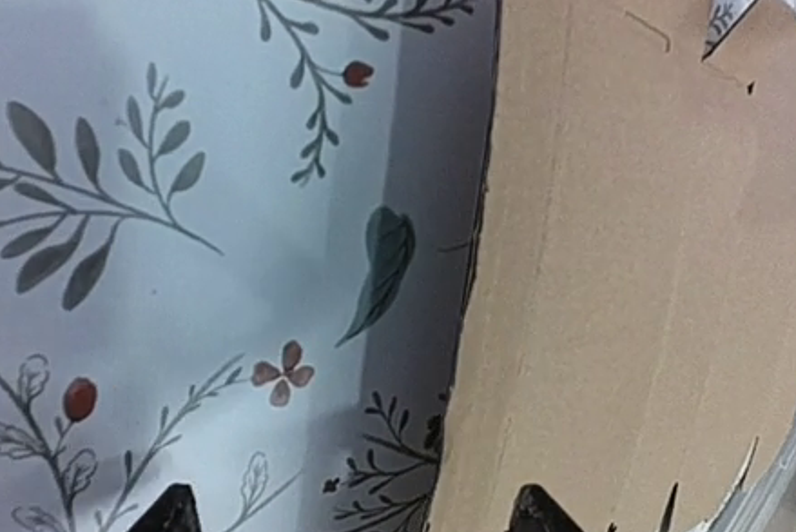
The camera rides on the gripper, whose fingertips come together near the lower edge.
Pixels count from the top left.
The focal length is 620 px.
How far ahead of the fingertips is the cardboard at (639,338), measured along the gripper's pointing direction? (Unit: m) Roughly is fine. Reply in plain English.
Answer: Looking down the gripper's axis, the fingertips are behind the cardboard at (639,338) by 0.08 metres.
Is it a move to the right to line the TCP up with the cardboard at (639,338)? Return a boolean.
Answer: True
